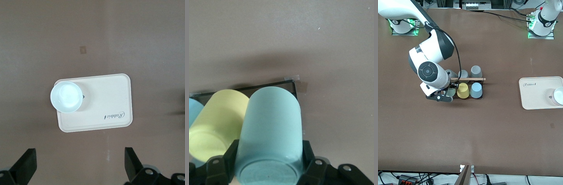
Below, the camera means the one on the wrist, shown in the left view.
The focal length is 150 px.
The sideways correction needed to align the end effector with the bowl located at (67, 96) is 83 mm to the left.
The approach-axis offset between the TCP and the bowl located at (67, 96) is 431 mm.
